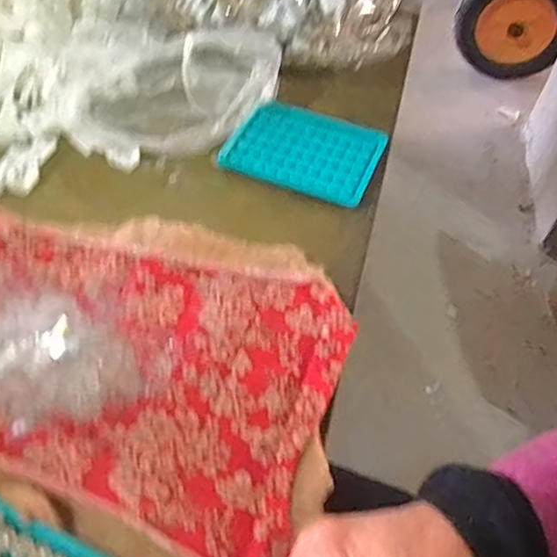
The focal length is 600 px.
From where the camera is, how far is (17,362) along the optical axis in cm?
40.0

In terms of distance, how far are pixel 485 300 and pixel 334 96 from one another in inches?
32.37

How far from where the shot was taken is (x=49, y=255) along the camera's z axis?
451mm

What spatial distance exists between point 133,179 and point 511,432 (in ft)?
2.804

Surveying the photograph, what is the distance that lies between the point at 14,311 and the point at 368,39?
15.94 inches

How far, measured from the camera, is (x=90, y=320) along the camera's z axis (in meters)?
0.420

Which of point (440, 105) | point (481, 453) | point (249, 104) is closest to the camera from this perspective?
point (249, 104)

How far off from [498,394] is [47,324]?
957 mm

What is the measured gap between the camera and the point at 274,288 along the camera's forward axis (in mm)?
436

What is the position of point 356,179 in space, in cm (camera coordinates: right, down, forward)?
(6.7, -8.5, 50.8)

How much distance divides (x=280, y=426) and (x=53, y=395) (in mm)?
145

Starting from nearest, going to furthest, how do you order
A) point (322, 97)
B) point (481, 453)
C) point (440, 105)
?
point (322, 97)
point (481, 453)
point (440, 105)

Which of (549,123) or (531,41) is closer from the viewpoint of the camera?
(549,123)

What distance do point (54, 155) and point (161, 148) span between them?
3.70 inches

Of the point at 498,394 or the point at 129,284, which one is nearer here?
the point at 129,284

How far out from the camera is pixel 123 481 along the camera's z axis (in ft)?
1.168

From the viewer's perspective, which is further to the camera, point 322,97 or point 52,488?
point 322,97

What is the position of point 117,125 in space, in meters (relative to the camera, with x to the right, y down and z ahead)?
(-0.141, -0.134, 0.521)

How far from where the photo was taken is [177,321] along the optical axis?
16.64 inches

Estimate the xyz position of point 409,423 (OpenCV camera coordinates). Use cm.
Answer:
(24.4, 26.8, 111.5)

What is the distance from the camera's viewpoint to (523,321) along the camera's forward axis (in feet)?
4.106

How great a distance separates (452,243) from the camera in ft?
4.437

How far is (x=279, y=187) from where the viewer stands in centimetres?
50.6
